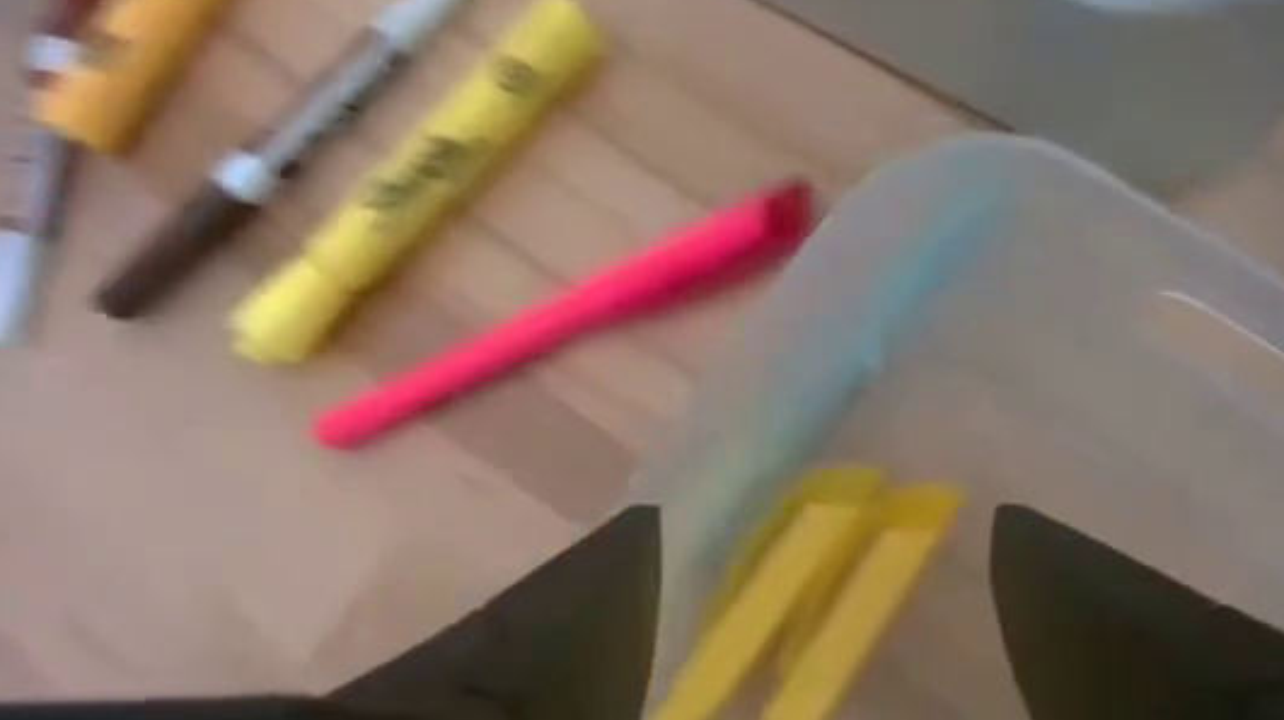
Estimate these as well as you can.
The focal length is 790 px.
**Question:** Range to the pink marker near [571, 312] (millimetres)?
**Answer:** The pink marker near [571, 312] sits about 194 mm away.

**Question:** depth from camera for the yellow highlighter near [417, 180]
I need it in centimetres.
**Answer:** Approximately 19.7 cm.

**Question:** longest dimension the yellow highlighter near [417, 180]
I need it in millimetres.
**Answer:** 121 mm.

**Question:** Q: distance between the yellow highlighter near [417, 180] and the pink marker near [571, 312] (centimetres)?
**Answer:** About 5.3 cm apart.

